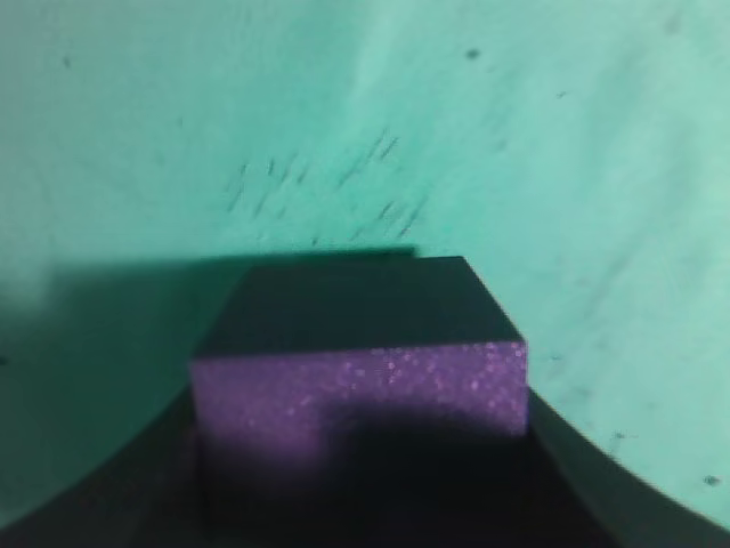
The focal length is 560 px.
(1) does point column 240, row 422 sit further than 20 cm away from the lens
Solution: nope
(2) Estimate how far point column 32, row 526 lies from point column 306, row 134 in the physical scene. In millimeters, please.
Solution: roughly 103 mm
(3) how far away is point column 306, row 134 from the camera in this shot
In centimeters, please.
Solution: Around 14.4 cm.
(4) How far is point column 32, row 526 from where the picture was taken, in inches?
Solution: The depth is 2.5 in.
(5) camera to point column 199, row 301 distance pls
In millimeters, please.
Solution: I'd say 155 mm.
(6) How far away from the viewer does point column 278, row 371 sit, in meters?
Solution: Depth: 0.090 m.
